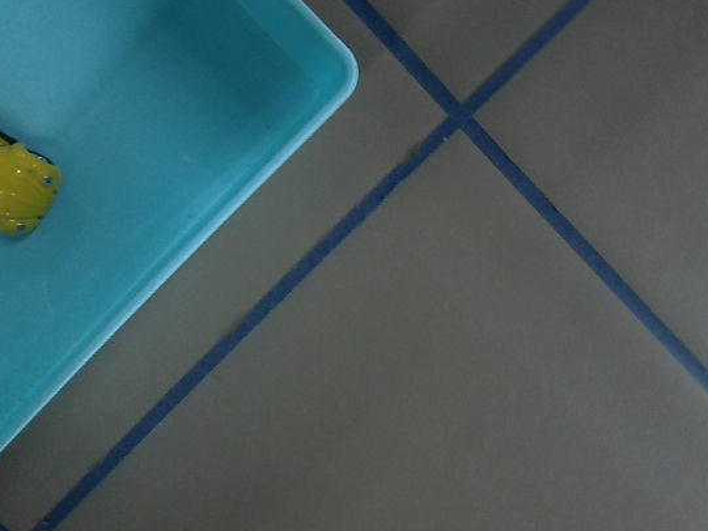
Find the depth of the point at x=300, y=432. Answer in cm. About 40 cm.
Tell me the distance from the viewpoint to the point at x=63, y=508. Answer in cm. About 39 cm from the camera.
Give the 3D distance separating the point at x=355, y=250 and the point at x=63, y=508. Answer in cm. About 25 cm, straight-line.
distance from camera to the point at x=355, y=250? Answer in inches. I'd say 15 in.
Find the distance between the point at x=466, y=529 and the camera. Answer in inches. Estimated at 16 in.
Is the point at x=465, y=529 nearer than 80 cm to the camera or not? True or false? true
